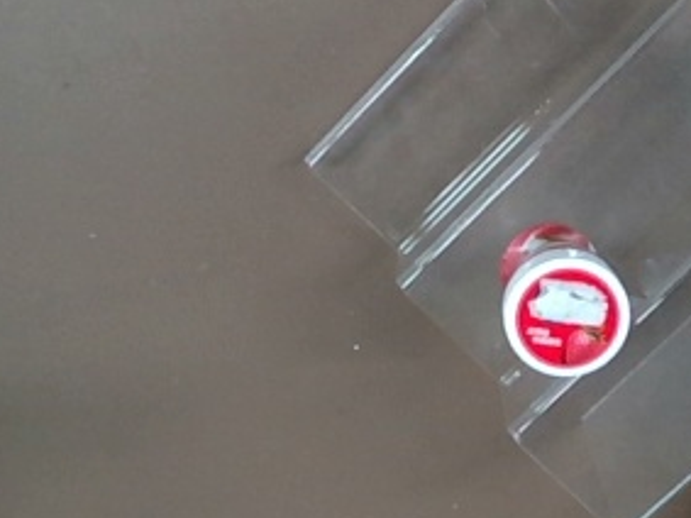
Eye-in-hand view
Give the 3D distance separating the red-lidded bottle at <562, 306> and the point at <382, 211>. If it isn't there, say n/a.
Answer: approx. 0.20 meters
